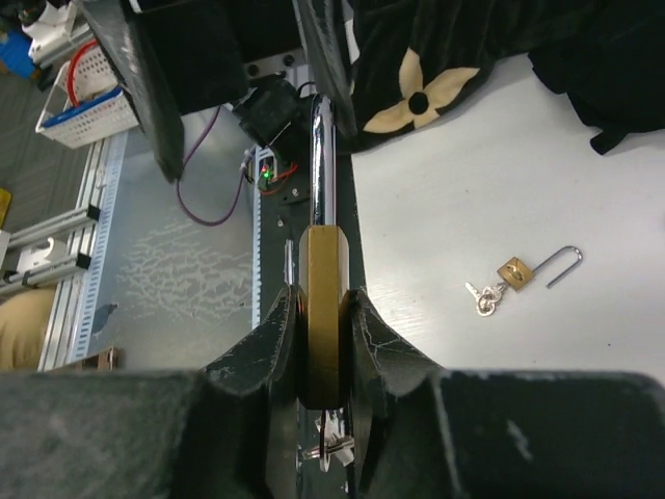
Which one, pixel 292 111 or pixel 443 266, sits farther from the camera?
pixel 292 111

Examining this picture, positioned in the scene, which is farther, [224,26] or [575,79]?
[575,79]

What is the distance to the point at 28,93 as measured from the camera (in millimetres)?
3237

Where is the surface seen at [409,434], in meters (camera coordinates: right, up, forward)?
(0.009, -0.021, 0.047)

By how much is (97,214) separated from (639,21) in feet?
2.944

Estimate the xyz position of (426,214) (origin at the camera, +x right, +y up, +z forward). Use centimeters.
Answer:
(12.3, 4.7, 52.8)

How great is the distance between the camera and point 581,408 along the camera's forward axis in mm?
33

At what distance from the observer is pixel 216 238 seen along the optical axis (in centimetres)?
66.1

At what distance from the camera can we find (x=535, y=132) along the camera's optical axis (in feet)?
1.662

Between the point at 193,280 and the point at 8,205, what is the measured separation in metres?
2.833

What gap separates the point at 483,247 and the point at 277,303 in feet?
1.332

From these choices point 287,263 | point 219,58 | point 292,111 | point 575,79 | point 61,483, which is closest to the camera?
point 61,483

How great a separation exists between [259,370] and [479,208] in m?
0.473

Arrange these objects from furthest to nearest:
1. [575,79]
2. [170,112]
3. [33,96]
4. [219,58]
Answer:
[33,96], [575,79], [219,58], [170,112]

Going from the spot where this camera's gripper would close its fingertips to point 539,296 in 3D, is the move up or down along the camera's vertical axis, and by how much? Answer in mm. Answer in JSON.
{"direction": "down", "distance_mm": 33}

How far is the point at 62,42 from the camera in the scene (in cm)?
113.8

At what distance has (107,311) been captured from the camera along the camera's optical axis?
2.315 feet

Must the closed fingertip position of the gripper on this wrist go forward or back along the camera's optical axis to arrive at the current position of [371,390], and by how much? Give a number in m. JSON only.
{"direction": "back", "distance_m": 0.087}

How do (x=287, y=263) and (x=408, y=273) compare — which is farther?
(x=287, y=263)

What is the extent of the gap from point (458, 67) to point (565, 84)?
13.4cm

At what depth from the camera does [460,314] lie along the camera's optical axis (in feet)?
1.522

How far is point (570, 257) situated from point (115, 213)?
78.3cm

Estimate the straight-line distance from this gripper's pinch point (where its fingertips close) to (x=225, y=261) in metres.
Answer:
0.512

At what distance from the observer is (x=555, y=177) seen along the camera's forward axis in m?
0.476

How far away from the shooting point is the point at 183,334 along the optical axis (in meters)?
0.616

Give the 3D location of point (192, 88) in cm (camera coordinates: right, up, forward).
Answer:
(-7.1, 8.2, 20.4)

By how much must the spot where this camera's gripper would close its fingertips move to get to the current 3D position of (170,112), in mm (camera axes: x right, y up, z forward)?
(-68, 76, 25)
